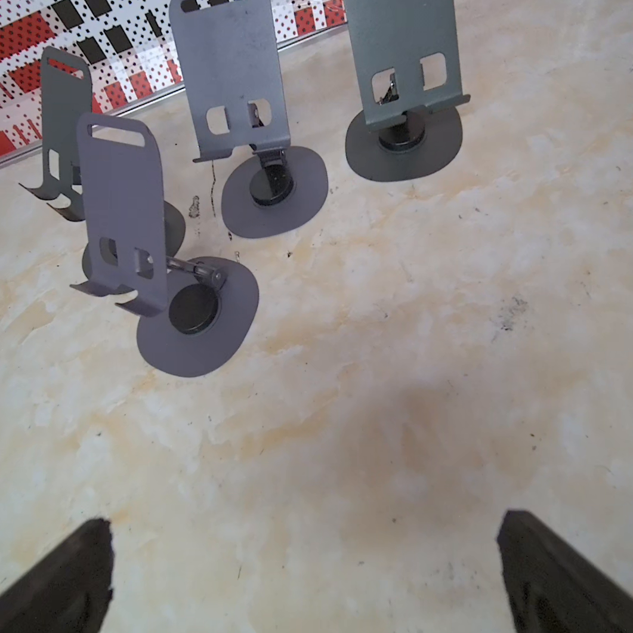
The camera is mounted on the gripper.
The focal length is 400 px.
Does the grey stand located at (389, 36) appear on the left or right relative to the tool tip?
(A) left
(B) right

B

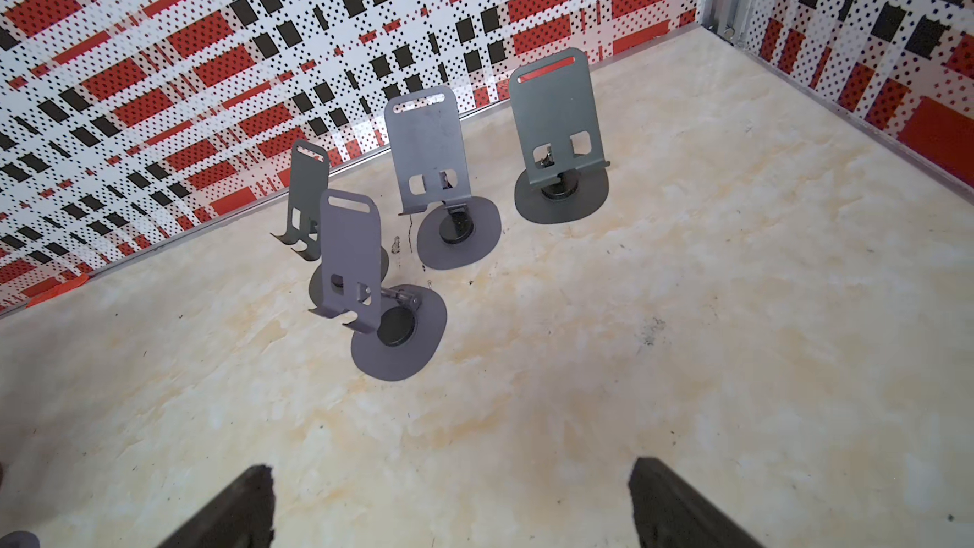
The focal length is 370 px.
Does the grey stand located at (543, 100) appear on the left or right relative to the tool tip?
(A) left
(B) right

B

